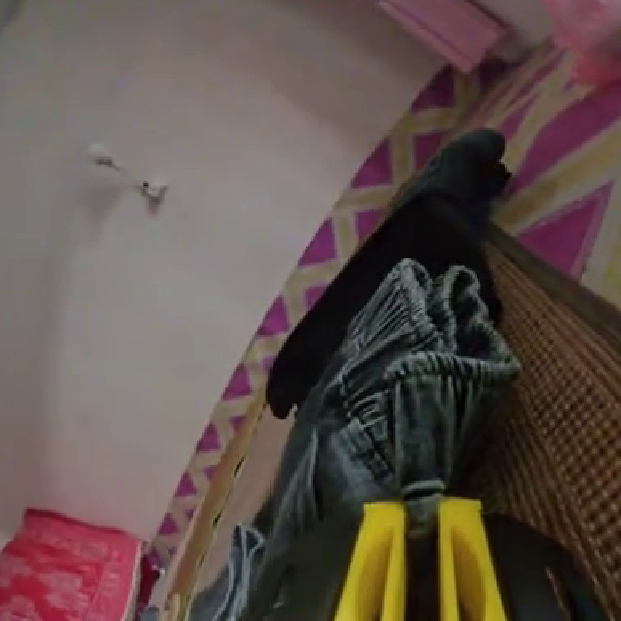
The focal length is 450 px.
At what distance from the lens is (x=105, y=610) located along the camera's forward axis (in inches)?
103.63

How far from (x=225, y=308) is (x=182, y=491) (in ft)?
4.358

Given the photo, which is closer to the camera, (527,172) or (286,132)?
(527,172)

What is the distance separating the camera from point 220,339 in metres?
2.546

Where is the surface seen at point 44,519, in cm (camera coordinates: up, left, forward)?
(-136.6, 217.5, 309.3)

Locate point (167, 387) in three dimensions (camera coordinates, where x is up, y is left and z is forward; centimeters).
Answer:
(-40.4, 85.0, 268.8)

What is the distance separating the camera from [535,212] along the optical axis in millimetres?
623

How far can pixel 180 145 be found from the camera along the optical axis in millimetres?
2252

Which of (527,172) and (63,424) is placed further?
(63,424)

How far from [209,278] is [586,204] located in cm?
212.0

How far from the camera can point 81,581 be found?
2761 millimetres

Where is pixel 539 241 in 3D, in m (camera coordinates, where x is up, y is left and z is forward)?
(0.105, -0.281, 0.549)

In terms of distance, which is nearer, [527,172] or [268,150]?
[527,172]

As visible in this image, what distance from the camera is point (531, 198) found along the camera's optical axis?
674 mm

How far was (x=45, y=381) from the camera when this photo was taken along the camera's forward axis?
277.0cm

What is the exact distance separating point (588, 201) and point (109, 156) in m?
2.338

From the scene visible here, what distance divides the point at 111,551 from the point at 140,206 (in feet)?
7.879

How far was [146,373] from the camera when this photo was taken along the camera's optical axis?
2678 millimetres

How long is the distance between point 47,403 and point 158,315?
106.9 cm

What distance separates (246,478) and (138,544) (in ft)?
7.806

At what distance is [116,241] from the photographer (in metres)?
2.440
